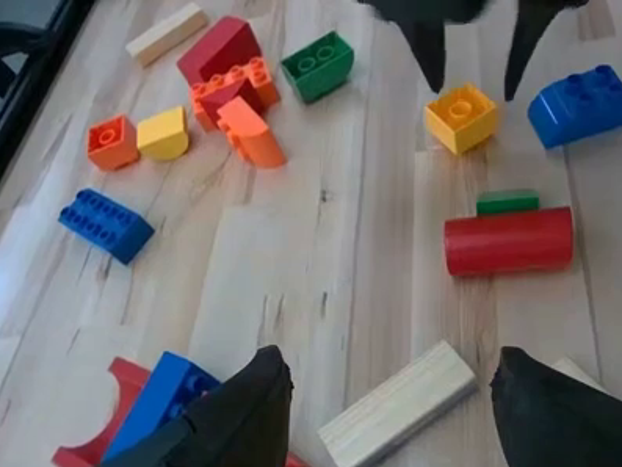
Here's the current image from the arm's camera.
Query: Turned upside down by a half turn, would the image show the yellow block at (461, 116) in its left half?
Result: yes
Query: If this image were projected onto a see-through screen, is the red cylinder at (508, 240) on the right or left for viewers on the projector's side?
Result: right
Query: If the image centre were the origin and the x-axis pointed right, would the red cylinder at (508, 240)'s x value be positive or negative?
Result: positive
